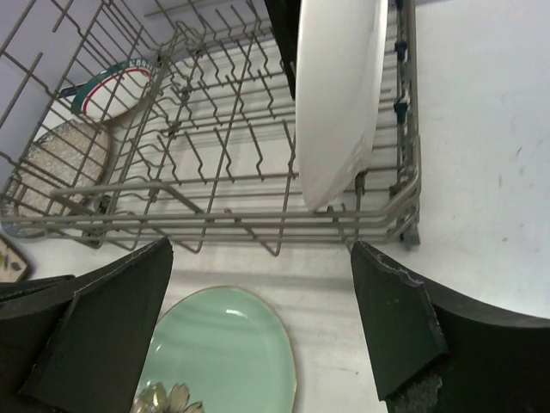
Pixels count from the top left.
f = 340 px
Q1. If I'm looking through this camera, how far away is the white oval plate at (335, 95)? [inches] A rough figure will do.
A1. 6

Q2. From the camera's point of view, is the spot at (226, 372) or the spot at (113, 339) farther away?
A2. spot at (226, 372)

Q3. By how much does the camera's distance to the spot at (204, 350) exceed its distance to the spot at (436, 276)? [inches] A rough figure will do.
A3. 2

Q4. Could you estimate how far the spot at (229, 151) is from the camera? [inches] A rough figure will do.
A4. 21

Q5. What's the depth of the spot at (396, 371) in this frame? [inches] A rough figure will do.
A5. 4

